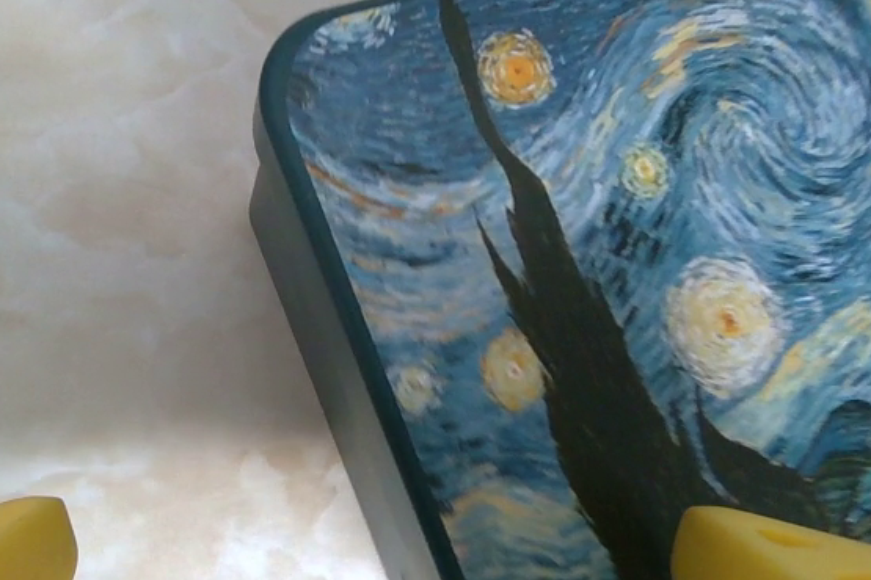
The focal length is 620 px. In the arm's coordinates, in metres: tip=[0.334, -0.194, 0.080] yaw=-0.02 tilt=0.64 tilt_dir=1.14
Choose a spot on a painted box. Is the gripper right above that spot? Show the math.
Painted box: pixel (565, 206)
Going straight down, the gripper lands at: (298, 474)
Offset right in the picture: about 0.028 m
Offset up in the picture: about 0.052 m
Picture right, in the arm's axes = (cos(yaw), sin(yaw)) = (cos(-0.02), sin(-0.02)) = (1.000, -0.020)
Picture up, in the arm's axes = (-sin(yaw), cos(yaw)) = (0.020, 1.000)
Move = offset right * picture right + offset up * picture up = 0.028 * (1.000, -0.020) + 0.052 * (0.020, 1.000) = (0.029, 0.051) m
New position = tip + move = (0.334, -0.194) + (0.029, 0.051) = (0.363, -0.143) m
Distance to move = sqrt(0.029^2 + 0.051^2) = 0.059 m
Lined up (within 0.02 m)? 0.059 >= 0.02, so no
